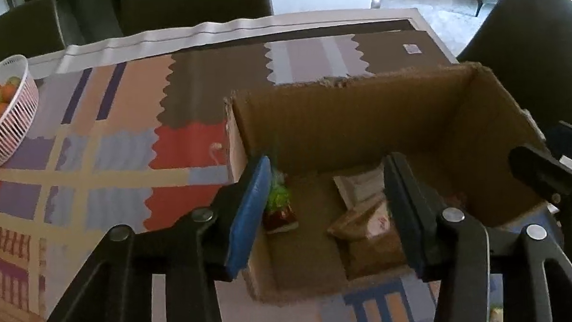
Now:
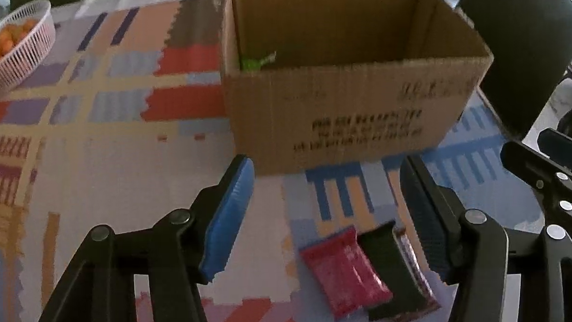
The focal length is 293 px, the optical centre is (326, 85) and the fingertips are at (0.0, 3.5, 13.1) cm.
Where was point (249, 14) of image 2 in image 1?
[259, 124]
